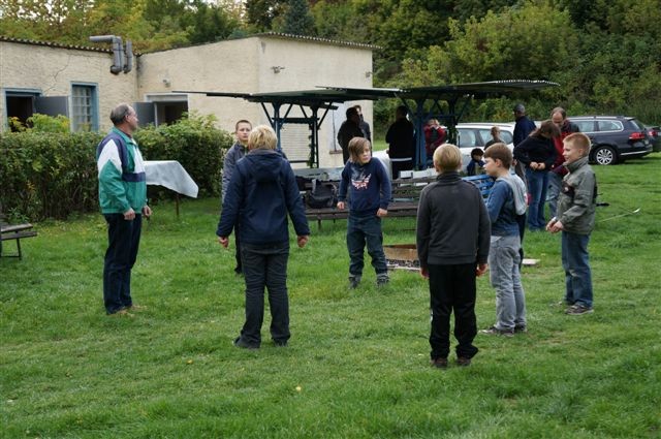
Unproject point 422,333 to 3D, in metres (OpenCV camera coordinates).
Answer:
(0.78, 0.96, 7.49)

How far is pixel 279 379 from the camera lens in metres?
6.19

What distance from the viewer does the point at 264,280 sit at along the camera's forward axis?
23.4 feet

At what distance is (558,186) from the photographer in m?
13.7

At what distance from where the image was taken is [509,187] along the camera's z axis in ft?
23.5

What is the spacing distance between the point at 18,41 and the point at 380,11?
39506 mm

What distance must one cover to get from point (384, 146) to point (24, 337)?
31.1 meters

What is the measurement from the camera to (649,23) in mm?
44812

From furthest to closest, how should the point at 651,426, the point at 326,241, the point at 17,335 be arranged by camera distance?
1. the point at 326,241
2. the point at 17,335
3. the point at 651,426

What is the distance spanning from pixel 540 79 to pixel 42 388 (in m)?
39.8

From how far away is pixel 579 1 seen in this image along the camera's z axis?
48.5m

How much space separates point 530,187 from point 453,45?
33.0 metres

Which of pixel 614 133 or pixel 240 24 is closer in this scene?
pixel 614 133

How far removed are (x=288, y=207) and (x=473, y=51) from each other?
38.1m

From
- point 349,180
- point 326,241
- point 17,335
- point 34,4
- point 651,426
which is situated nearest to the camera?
point 651,426

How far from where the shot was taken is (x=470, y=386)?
5820mm

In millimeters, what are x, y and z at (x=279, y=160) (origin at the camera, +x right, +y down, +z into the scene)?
(-405, -467, 7012)

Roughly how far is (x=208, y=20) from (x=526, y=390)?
5413cm

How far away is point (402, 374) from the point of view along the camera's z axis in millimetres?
6102

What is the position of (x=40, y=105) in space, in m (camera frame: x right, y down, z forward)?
(-6.96, -2.73, 21.25)

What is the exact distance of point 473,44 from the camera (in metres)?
43.9

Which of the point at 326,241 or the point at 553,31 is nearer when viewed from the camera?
the point at 326,241

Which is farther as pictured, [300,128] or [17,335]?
[300,128]
